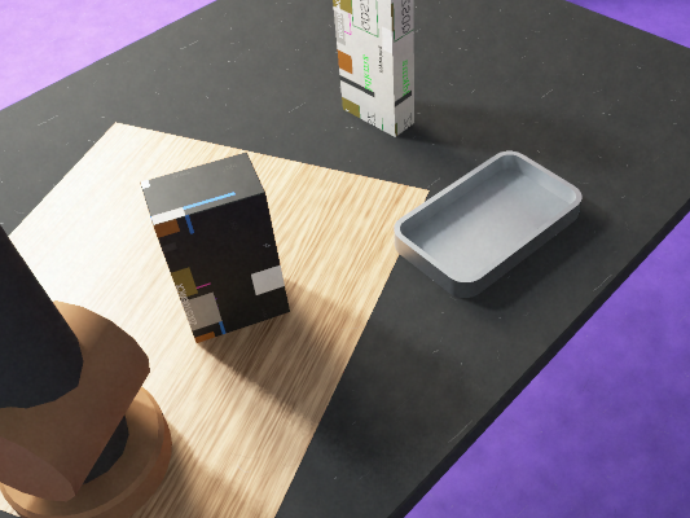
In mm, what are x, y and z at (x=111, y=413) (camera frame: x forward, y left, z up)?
(602, 178, -119)

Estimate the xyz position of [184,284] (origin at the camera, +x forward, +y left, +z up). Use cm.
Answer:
(70.8, 14.5, -2.3)

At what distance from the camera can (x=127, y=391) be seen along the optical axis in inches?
24.29

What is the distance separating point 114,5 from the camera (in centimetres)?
250.1

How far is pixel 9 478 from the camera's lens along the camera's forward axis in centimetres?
60.6

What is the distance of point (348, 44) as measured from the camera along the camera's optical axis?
0.93 meters

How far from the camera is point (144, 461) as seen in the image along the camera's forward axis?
647 mm

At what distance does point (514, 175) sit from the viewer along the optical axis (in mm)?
898

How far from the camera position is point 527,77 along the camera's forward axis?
1.03 metres

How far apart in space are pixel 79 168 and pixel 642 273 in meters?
1.15

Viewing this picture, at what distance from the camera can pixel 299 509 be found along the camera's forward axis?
64.4 cm

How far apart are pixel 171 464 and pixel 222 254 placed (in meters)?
0.19

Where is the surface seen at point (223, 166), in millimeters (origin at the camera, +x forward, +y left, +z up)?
(694, 108, 82)

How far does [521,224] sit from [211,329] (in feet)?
1.15

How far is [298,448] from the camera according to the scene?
0.68 meters

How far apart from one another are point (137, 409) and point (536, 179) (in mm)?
502
